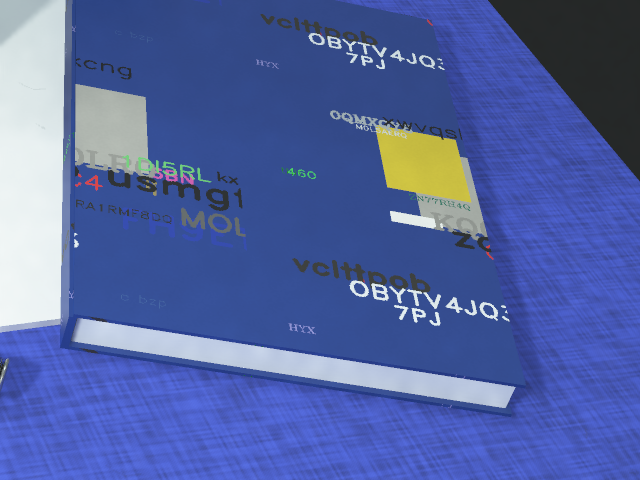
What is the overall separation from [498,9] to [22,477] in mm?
1773

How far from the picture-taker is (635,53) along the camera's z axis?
217.2 cm

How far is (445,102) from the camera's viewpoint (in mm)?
587

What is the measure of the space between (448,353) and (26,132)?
0.136 meters

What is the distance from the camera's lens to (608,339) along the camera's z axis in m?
0.540

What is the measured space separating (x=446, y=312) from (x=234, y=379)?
6.3 centimetres

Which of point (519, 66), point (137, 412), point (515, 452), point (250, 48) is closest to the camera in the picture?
point (137, 412)

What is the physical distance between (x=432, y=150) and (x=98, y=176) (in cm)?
11.0

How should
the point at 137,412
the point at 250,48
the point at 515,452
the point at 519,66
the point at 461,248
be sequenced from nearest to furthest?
the point at 137,412 → the point at 515,452 → the point at 461,248 → the point at 250,48 → the point at 519,66

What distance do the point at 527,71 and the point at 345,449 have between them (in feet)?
0.704

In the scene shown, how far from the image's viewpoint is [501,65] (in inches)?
25.32

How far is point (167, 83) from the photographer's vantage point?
1.804ft

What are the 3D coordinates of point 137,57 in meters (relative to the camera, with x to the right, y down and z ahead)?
(-0.053, -0.053, 0.556)

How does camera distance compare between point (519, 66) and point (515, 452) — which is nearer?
point (515, 452)

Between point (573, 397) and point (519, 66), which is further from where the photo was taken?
point (519, 66)

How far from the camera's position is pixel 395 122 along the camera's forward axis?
570 mm

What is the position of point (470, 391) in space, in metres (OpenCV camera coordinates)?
(0.039, 0.039, 0.493)

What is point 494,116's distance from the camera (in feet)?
2.021

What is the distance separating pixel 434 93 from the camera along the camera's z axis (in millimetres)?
589

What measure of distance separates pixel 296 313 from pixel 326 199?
5.3cm

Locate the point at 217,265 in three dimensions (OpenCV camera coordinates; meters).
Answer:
(-0.027, 0.007, 0.491)

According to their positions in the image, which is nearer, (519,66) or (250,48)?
(250,48)

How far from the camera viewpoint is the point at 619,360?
53.4cm
